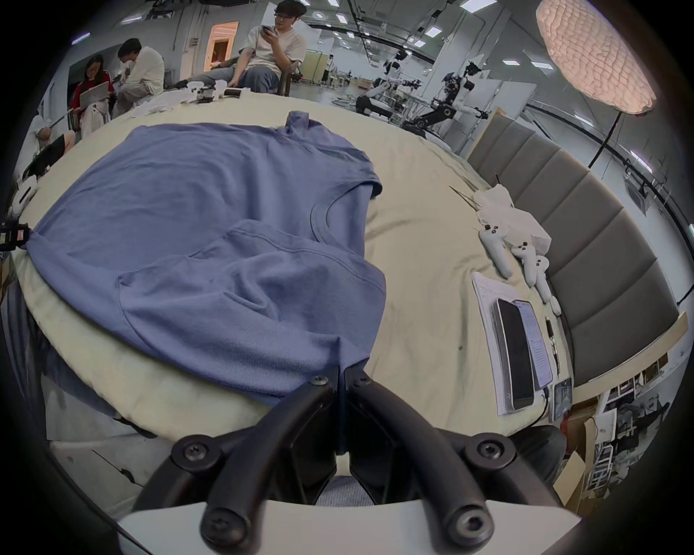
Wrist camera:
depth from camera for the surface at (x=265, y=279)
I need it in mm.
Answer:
155 millimeters.
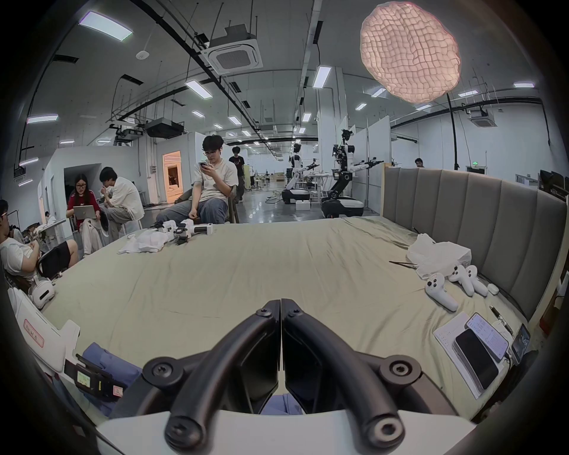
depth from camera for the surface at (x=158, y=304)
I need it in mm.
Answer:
350 millimeters.
